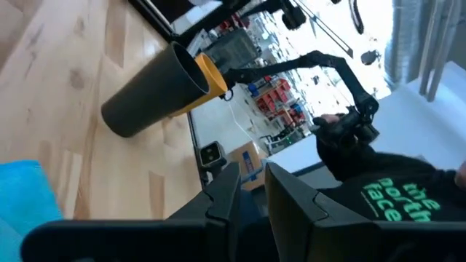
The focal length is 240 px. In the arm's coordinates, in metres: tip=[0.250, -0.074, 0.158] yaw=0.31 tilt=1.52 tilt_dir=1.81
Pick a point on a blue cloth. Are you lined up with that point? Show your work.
Blue cloth: pixel (30, 209)
Going straight down, the gripper lands: below the picture
Error right in the picture ≈ -0.038 m
Error up in the picture ≈ 0.045 m
Picture right, in the arm's axes = (cos(yaw), sin(yaw)) = (cos(0.31), sin(0.31)) = (0.952, 0.305)
Picture up, in the arm's axes = (-sin(yaw), cos(yaw)) = (-0.305, 0.952)
Move = error right · picture right + error up · picture up = -0.038 · (0.952, 0.305) + 0.045 · (-0.305, 0.952) = (-0.050, 0.031) m
New position = tip + move = (0.250, -0.074) + (-0.050, 0.031) = (0.200, -0.043) m
Distance to move = √((-0.050)² + 0.031²) = 0.059 m
Lined up (within 0.02 m)? 0.059 ≥ 0.02, so no
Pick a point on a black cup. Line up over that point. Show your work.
Black cup: pixel (169, 84)
Going straight down, the gripper lands: below the picture
Error right in the picture ≈ -0.047 m
Error up in the picture ≈ 0.187 m
Picture right, in the arm's axes = (cos(yaw), sin(yaw)) = (cos(0.31), sin(0.31)) = (0.952, 0.305)
Picture up, in the arm's axes = (-sin(yaw), cos(yaw)) = (-0.305, 0.952)
Move = error right · picture right + error up · picture up = -0.047 · (0.952, 0.305) + 0.187 · (-0.305, 0.952) = (-0.102, 0.164) m
New position = tip + move = (0.250, -0.074) + (-0.102, 0.164) = (0.148, 0.090) m
Distance to move = √((-0.102)² + 0.164²) = 0.193 m
Lined up already (within 0.02 m)? 0.193 ≥ 0.02, so no
